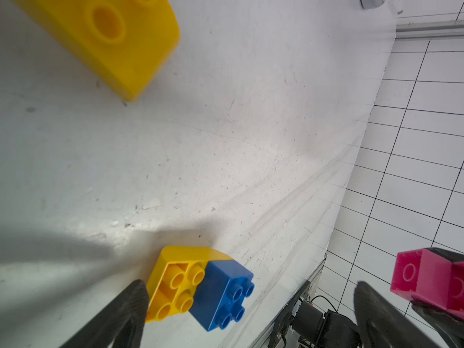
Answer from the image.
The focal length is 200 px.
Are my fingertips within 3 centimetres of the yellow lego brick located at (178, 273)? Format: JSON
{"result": false}

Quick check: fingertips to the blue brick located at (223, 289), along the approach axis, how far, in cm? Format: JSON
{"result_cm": 1.7}

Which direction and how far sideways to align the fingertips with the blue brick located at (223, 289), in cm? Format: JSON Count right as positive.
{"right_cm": -1.7}

